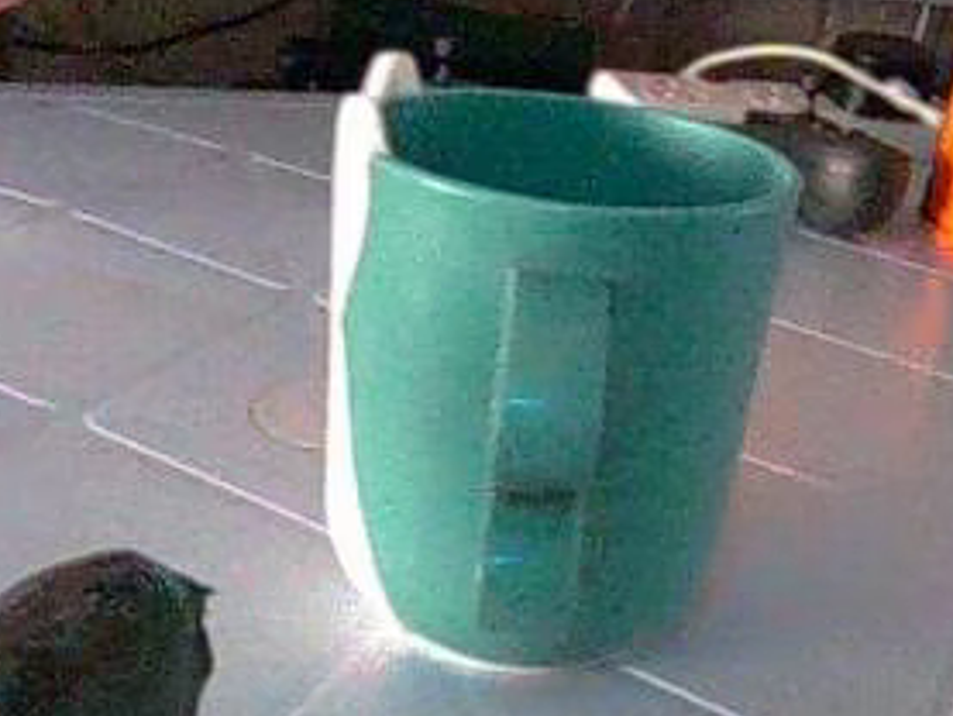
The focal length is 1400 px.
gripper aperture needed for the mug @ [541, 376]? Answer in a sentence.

The mug @ [541, 376] is roughly 7.6 cm across.

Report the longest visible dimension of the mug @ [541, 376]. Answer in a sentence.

The longest side of the mug @ [541, 376] is approximately 11.5 cm.

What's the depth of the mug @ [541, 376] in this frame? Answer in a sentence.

The estimated depth of the mug @ [541, 376] from the camera is 22.2 cm.

